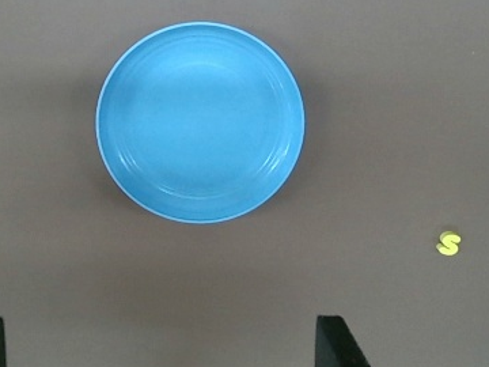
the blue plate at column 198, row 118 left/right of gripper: right
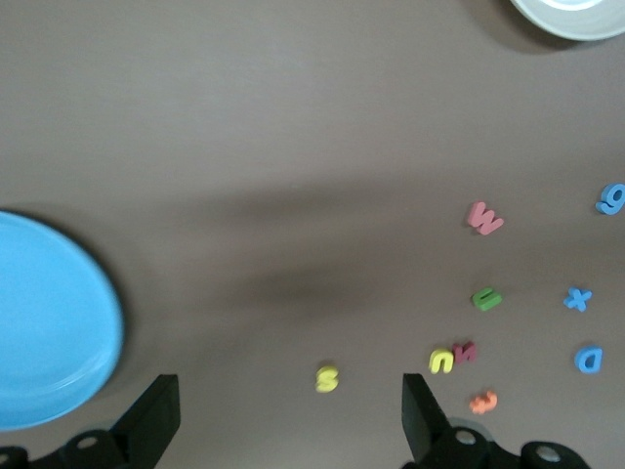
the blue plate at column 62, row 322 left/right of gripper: left
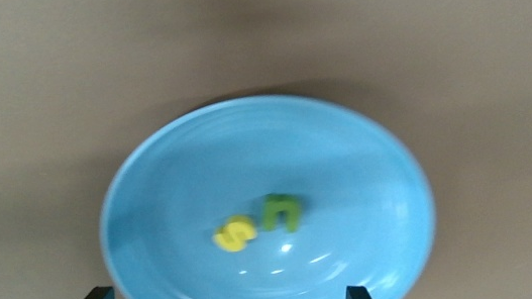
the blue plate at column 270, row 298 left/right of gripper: right
